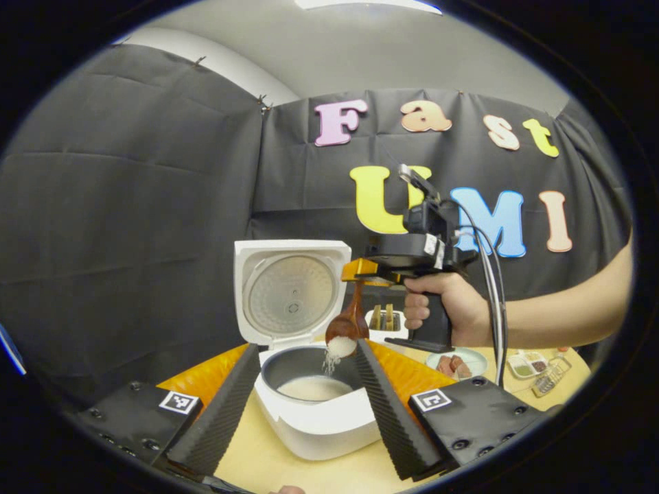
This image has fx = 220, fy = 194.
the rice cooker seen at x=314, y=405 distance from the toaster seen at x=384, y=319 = 38 centimetres
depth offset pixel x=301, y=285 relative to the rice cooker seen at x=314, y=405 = 17 centimetres
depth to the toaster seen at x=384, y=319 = 60 centimetres
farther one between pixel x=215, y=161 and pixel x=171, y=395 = pixel x=215, y=161
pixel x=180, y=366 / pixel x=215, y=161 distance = 103 centimetres
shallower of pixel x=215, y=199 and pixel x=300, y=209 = pixel x=215, y=199
